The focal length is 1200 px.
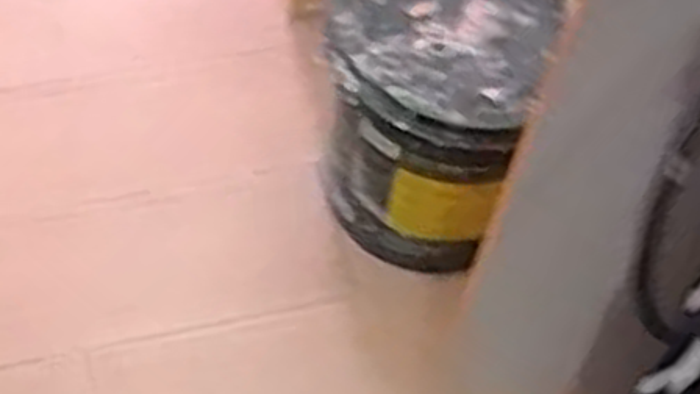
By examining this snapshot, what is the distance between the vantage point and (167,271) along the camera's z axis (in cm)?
144.9

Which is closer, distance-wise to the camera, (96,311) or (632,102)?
(632,102)

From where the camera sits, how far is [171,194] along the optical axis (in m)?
1.494

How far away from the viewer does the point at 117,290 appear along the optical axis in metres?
1.431

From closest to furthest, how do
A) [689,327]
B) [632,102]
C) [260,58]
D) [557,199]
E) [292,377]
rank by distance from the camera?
[689,327], [632,102], [557,199], [292,377], [260,58]

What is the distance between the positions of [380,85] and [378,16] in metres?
0.099

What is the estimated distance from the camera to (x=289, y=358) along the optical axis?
54.79 inches

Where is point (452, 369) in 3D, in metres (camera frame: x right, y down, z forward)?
(0.118, 0.199, 1.391)

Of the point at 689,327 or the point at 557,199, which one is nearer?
the point at 689,327

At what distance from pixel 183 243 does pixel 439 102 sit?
43.0cm

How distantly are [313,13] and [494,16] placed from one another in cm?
30.2

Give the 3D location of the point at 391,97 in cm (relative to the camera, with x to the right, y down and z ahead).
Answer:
(4.2, -10.0, 120.3)

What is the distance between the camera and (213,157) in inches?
60.28

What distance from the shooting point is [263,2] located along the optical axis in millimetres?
1657

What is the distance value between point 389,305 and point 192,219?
0.266m

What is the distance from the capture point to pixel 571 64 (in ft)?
3.681

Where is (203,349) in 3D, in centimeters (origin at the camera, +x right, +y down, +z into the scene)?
(-17.0, 17.7, 139.6)

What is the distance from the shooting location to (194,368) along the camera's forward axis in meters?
1.382

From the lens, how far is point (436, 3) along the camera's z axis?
127.2 cm

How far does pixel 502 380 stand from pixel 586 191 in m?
0.286

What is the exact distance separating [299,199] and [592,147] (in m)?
0.448

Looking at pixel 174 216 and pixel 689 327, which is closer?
pixel 689 327

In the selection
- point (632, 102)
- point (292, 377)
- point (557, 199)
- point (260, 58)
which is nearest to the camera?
point (632, 102)
